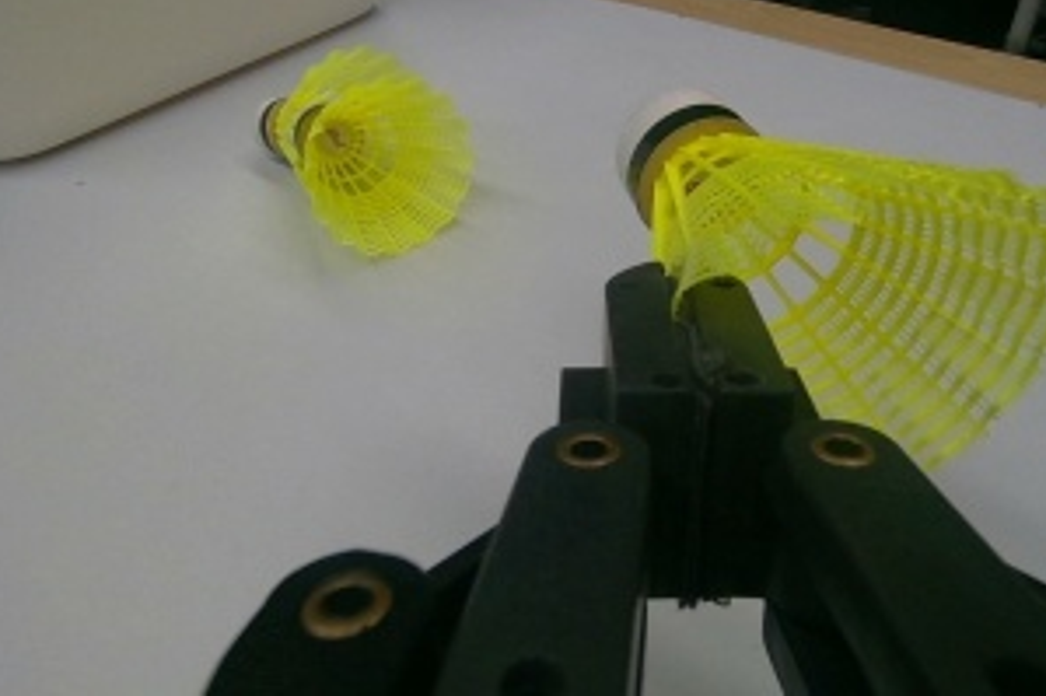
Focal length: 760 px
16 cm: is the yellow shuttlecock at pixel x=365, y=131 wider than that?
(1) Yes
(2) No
(2)
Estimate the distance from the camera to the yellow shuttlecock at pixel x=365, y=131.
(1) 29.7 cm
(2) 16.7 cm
(1)
